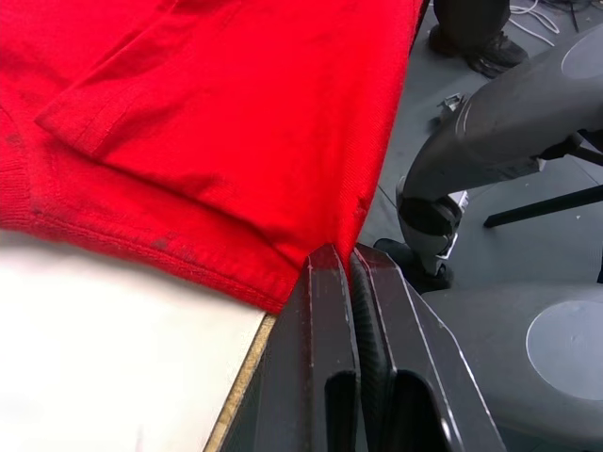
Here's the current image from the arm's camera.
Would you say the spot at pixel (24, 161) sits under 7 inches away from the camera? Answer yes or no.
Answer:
yes
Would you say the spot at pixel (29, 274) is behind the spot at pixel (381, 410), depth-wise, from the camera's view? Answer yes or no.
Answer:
yes
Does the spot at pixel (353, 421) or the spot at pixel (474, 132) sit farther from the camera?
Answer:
spot at pixel (474, 132)
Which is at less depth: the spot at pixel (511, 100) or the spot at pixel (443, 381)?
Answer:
spot at pixel (443, 381)
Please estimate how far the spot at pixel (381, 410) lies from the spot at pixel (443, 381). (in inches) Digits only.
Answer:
0.5
